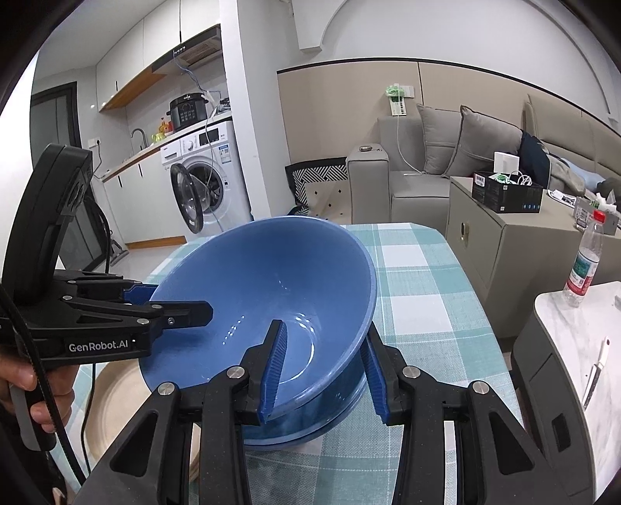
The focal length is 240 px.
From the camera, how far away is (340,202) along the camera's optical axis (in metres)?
1.861

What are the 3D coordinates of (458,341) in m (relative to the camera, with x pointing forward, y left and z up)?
(0.247, -0.166, -0.088)

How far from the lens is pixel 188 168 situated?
4.168 ft

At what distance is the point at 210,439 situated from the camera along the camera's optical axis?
0.154 ft

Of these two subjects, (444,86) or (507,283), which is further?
(444,86)

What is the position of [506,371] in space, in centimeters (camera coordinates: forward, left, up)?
(19.2, -21.1, -11.7)

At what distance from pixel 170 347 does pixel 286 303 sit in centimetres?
10.7

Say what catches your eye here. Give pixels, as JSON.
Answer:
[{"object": "water bottle", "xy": [584, 260]}, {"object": "white side table", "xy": [574, 342]}]

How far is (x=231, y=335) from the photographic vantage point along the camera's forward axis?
193 millimetres

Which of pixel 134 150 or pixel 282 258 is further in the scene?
pixel 134 150

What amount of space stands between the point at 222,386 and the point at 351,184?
3.430 feet

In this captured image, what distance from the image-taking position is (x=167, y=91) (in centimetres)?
145.8

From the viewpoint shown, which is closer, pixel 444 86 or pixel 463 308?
pixel 463 308

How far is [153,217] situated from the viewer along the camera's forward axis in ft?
5.593

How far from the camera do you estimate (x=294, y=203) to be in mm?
1873

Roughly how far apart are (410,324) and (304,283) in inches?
6.50

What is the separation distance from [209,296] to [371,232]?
397 mm

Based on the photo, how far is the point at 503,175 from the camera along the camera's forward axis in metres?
0.452
